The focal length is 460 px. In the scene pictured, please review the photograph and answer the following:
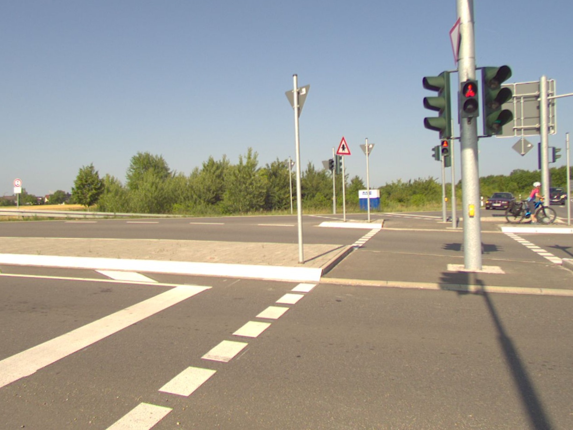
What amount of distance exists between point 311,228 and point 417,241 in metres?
5.38

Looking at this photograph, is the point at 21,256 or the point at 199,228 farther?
the point at 199,228

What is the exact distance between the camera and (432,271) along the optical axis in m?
8.04

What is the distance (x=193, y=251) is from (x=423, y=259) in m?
4.74

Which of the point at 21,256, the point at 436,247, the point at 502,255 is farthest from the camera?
the point at 436,247

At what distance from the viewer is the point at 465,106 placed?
8.06m

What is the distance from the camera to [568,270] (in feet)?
27.1

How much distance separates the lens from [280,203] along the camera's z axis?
41.4m

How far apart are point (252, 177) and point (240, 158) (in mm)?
2196

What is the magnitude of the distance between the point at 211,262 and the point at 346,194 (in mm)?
39451

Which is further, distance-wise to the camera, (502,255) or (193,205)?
(193,205)

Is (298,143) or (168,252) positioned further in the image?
(168,252)

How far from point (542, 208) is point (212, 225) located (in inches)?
530

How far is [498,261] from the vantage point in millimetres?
9193

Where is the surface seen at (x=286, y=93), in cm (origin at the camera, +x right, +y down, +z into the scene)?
(-1, -213, 828)

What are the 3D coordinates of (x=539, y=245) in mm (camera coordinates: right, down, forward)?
(6361, 716, 12586)

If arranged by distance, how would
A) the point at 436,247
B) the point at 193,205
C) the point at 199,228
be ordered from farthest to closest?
the point at 193,205 → the point at 199,228 → the point at 436,247

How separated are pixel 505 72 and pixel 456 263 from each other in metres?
3.39

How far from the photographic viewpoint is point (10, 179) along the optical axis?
32724 mm

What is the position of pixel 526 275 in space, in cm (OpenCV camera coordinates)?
(370, 90, 771)

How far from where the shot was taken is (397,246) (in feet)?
40.6

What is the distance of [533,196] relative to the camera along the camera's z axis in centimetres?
1999

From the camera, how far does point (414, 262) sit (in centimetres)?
914
